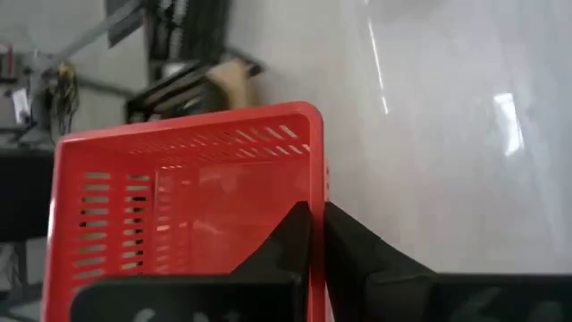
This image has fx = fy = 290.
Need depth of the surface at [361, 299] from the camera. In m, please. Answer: 0.060
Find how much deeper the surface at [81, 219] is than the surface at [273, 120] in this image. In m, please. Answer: 0.051
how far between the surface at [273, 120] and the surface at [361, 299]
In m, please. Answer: 0.071
